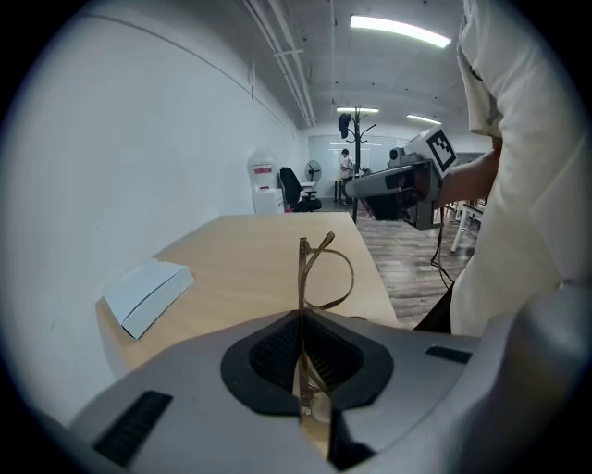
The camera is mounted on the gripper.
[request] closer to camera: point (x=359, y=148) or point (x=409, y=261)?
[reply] point (x=359, y=148)
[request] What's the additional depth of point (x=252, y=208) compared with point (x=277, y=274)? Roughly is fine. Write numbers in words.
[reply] four feet
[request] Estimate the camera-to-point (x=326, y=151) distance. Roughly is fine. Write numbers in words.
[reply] fourteen feet
